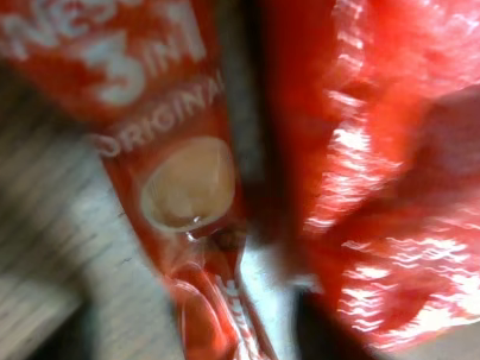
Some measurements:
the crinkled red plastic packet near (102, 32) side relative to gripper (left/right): left
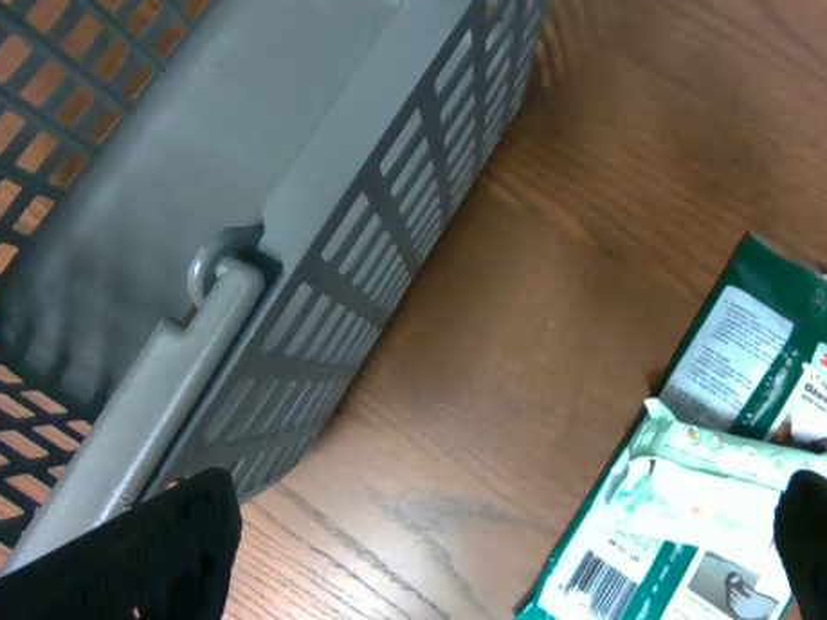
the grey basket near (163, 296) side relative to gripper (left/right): left
